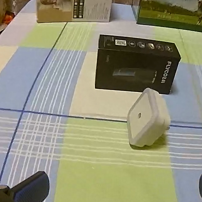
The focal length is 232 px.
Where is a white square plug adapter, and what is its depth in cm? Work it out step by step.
Location: (148, 119)
Endpoints: (130, 144), (164, 98)
Apparent size = √((164 - 130)² + (144 - 98)²) = 57 px
Physical size ≈ 7.6 cm
Distance = focal length · physical size / apparent size = 232 · 7.6 / 57 = 30.9 cm
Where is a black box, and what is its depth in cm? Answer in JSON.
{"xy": [136, 64], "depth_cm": 34.7}
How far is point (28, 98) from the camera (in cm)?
34.6
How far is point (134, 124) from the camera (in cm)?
31.7
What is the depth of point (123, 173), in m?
0.287
